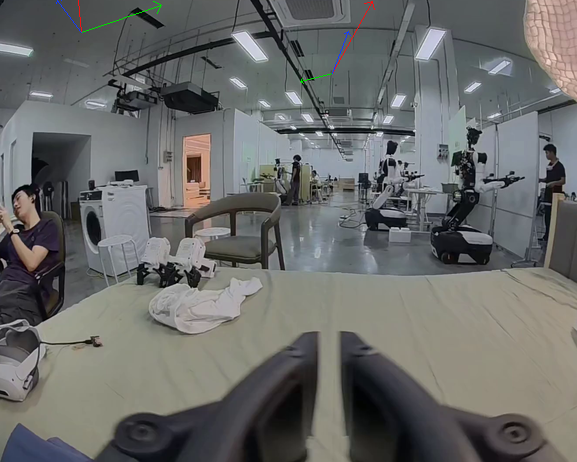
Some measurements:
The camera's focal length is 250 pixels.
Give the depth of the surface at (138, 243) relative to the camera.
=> About 2.36 meters
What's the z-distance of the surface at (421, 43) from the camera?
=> About 3.08 meters
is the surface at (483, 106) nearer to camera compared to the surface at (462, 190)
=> No
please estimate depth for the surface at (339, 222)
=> About 4.84 meters
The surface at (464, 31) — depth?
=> About 3.71 meters
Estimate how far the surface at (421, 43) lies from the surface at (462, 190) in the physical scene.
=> About 3.01 meters
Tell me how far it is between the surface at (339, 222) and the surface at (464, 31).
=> About 5.90 meters
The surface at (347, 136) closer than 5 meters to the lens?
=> No
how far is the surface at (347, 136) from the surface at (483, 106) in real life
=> About 4.57 meters
